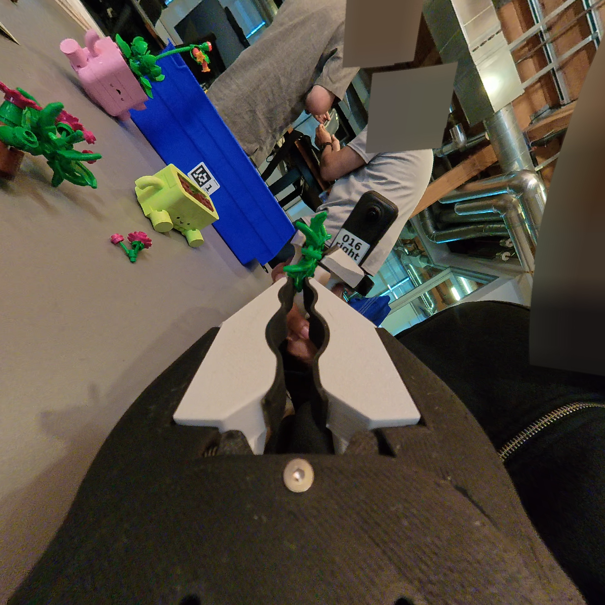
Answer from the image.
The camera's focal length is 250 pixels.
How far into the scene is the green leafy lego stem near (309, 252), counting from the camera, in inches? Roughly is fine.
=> 6 inches
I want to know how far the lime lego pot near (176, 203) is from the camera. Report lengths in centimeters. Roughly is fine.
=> 23 centimeters
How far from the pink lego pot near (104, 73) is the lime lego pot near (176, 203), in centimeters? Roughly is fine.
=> 16 centimeters
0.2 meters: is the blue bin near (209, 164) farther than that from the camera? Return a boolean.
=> true
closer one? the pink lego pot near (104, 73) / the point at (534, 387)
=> the point at (534, 387)
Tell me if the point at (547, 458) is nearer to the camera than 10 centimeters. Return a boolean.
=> false
